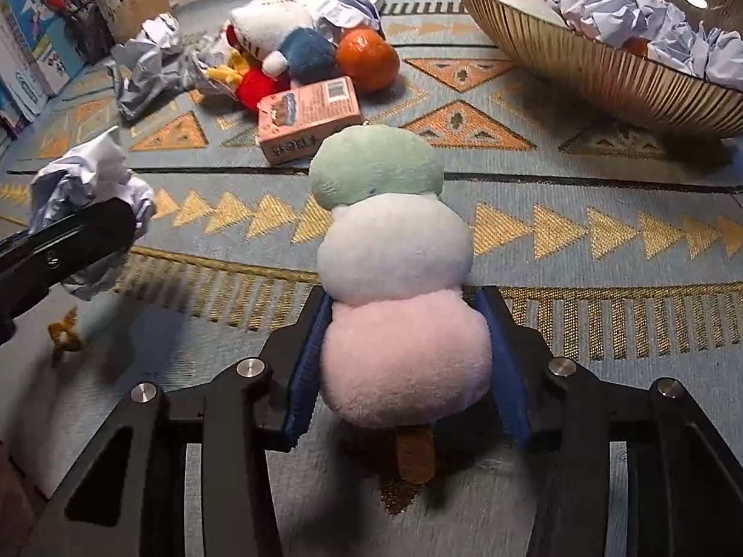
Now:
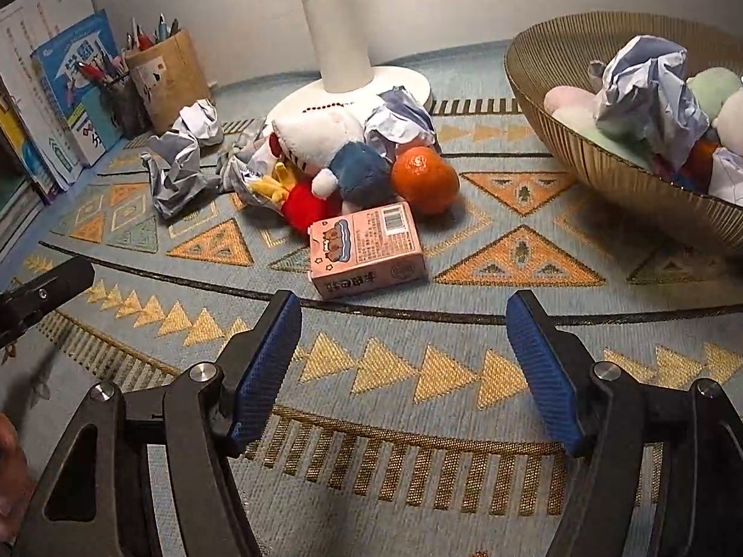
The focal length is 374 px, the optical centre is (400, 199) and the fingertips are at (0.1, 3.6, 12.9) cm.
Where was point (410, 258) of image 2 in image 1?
[349, 119]
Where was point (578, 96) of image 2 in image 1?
out of view
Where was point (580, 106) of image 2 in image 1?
out of view
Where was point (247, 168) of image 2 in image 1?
[205, 63]
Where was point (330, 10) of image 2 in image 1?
out of view
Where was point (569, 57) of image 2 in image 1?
out of view
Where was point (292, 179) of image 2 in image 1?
[245, 65]
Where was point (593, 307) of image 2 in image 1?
[523, 168]
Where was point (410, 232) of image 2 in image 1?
[351, 99]
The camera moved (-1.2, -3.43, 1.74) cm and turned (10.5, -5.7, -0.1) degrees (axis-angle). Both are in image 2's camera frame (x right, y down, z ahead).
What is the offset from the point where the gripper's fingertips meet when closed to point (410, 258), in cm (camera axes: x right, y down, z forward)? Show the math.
Same point in image 1: (349, 119)
Lens distortion: small
Corrected for the turn = (349, 119) rotated by (-10.5, 5.7, 0.1) degrees = (387, 189)
Shift in y = 189 - 258 = -69 px
Pixels from centre = 189 - 199 = -10 px
Depth = (focal length * move down - pixels from centre * move ahead) / shift = (374 * (-3.43) - (-10) * 1.74) / (-69) = (-1282.82 - (-17.4)) / (-69) = -1265.42 / (-69) = 18.3 cm
Right of the camera = (x - centre x) * depth / focal length = (410 - 400) * 18.3 / 374 = 0.5 cm
Down from the camera = (y - centre y) * depth / focal length = (258 - 199) * 18.3 / 374 = 2.9 cm
From the fingertips = (right, down, depth) - fingertips = (0.5, 2.9, 18.3) - (0.1, 3.6, 12.9) = (0.4, -0.7, 5.4) cm
Between the fingers? no
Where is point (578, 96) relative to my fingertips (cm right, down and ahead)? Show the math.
Same point in image 1: out of view, so can't triangulate
Depth by eye: about 21.2 cm
Right of the camera: about 11.3 cm
Down from the camera: about -6.6 cm
From the fingertips = (right, down, depth) - fingertips = (11.3, -6.6, 21.2) - (0.1, 3.6, 12.9) = (11.2, -10.2, 8.3) cm
Between the fingers? no
